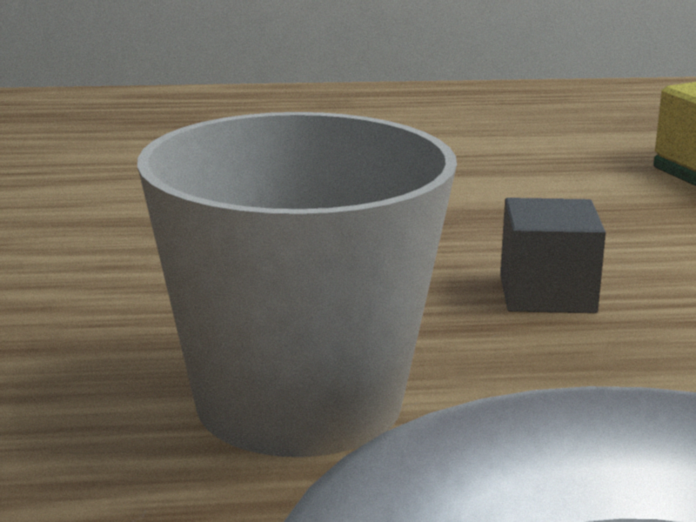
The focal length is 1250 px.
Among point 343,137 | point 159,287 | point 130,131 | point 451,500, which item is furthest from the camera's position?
point 130,131

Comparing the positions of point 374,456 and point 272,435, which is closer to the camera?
point 374,456

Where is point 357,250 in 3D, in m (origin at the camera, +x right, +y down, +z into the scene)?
(0.002, -0.003, 0.314)

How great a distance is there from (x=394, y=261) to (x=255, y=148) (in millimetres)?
79

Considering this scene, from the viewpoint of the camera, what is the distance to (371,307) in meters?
0.327

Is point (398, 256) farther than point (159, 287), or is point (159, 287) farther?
point (159, 287)

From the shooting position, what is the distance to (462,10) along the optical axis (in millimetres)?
809

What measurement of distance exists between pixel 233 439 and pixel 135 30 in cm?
49.5

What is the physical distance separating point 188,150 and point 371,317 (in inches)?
3.20

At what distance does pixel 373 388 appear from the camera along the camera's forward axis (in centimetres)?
34.4

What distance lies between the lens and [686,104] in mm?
554

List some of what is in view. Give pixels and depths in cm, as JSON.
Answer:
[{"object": "cup", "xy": [296, 281], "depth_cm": 31.6}]

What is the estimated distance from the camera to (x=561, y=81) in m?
0.725

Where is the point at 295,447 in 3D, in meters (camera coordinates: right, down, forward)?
(-0.015, 0.052, 0.346)

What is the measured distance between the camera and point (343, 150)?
1.257 feet

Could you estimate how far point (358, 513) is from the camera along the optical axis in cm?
29.5

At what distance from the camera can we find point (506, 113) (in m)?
0.663

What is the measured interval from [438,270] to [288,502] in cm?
16.2
